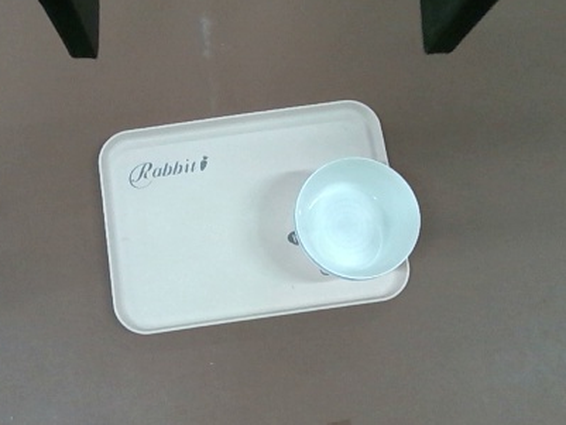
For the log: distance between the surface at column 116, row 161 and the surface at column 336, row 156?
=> 239mm
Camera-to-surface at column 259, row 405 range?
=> 539mm
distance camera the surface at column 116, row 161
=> 585mm
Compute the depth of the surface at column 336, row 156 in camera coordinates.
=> 608mm
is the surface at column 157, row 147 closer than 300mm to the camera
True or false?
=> false
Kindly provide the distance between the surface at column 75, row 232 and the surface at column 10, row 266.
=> 77mm
